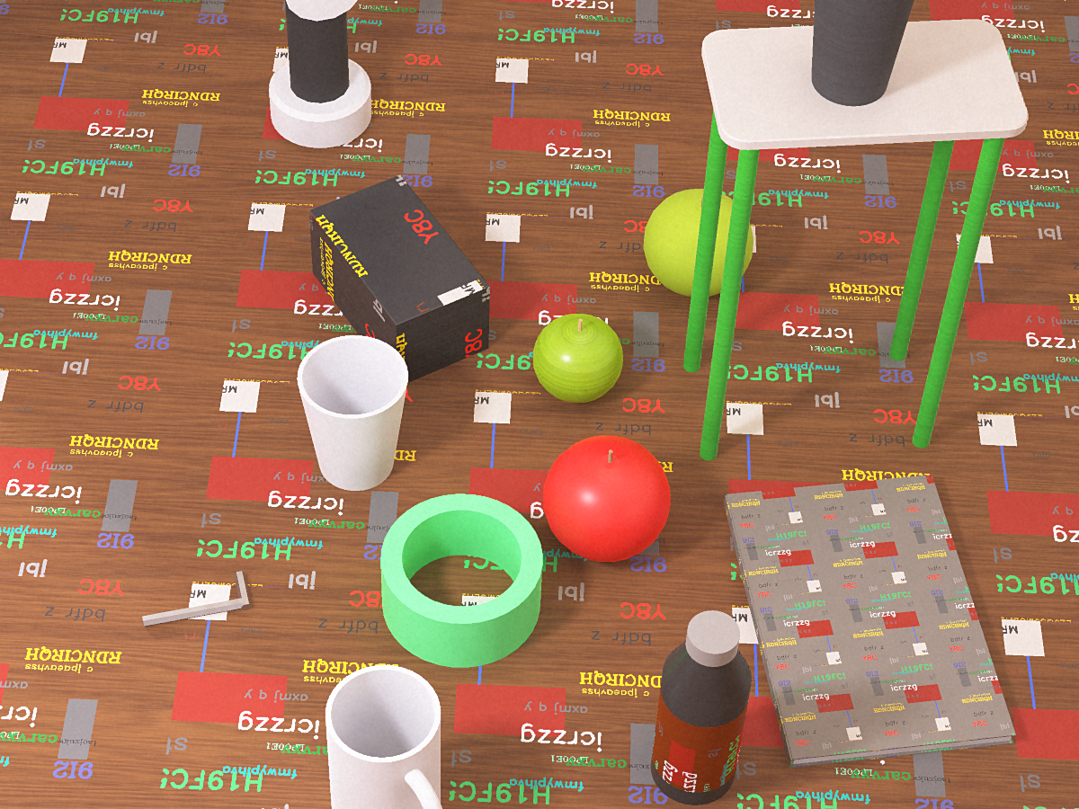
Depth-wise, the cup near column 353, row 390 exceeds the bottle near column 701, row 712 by 0.7 feet.
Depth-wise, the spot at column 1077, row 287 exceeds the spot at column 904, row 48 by 1.0 feet.
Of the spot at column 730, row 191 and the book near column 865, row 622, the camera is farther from the spot at column 730, row 191.
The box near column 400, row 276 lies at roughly 5.3 feet from the camera.
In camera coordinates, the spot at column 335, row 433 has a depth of 5.0 feet.
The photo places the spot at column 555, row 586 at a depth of 5.0 feet.
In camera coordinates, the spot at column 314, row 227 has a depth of 5.5 feet.
